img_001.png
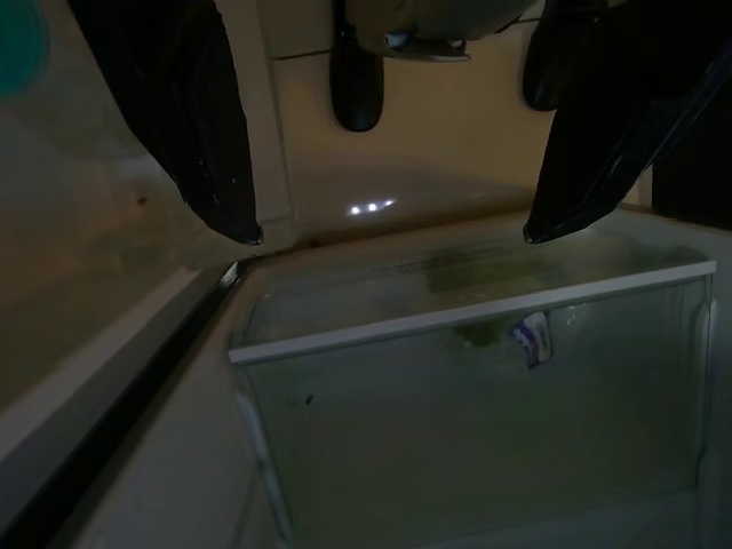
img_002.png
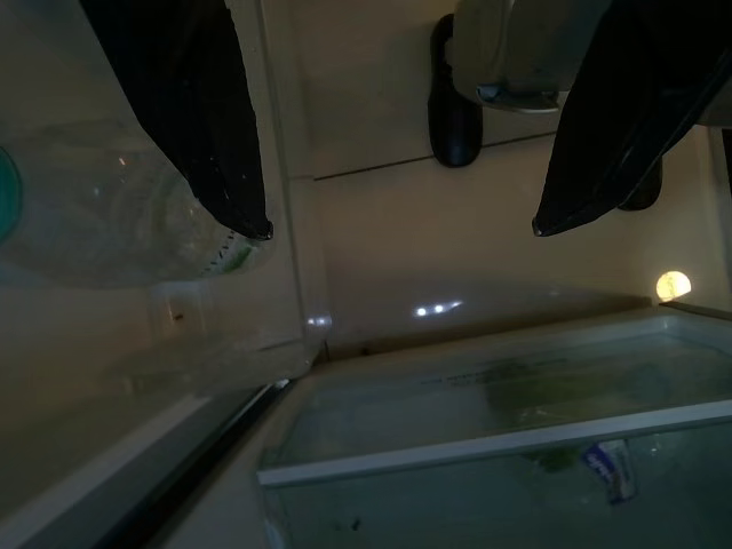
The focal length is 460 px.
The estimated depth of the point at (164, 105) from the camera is seventy-two millimetres.
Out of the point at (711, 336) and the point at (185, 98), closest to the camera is the point at (185, 98).
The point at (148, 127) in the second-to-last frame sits seventy-two millimetres from the camera.
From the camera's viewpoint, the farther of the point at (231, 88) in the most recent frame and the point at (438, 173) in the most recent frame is the point at (438, 173) in the most recent frame.
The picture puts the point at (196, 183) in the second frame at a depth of eighty-six millimetres.
